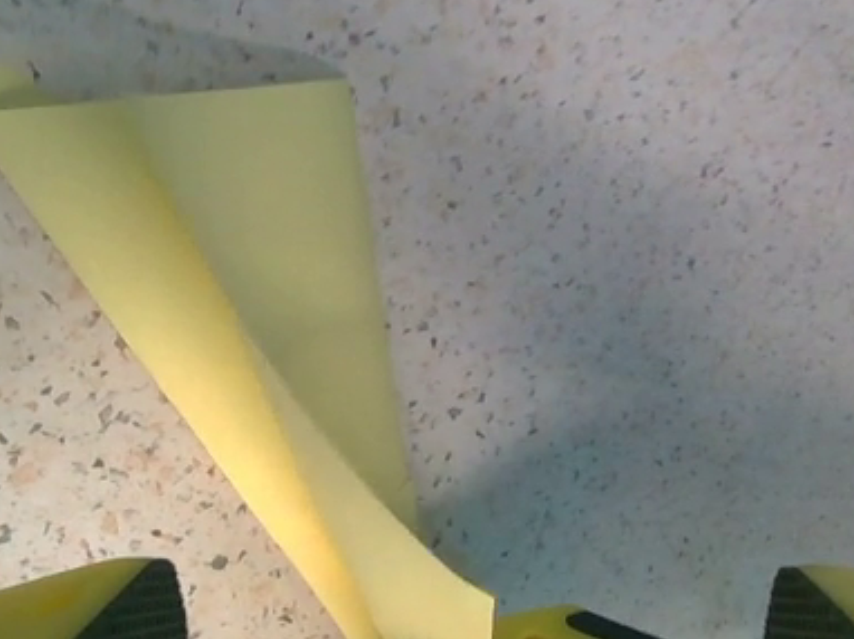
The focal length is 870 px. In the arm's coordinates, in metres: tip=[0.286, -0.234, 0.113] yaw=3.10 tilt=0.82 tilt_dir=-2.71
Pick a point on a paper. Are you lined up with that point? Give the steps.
Paper: pixel (229, 264)
Where the gripper would land if lowered straight down: (106, 408)
Offset right in the image ~ 0.027 m
Offset up in the image ~ 0.027 m
Image right, in the arm's axes = (cos(yaw), sin(yaw)) = (cos(3.10), sin(3.10)) = (-0.999, 0.042)
Image up, in the arm's axes = (-sin(yaw), cos(yaw)) = (-0.042, -0.999)
Move = offset right * image right + offset up * image up = 0.027 * (-0.999, 0.042) + 0.027 * (-0.042, -0.999) = (-0.028, -0.026) m
New position = tip + move = (0.286, -0.234) + (-0.028, -0.026) = (0.258, -0.260) m
Distance to move = sqrt((-0.028)**2 + (-0.026)**2) = 0.038 m
Lined up (within 0.02 m)? 0.038 >= 0.02, so no
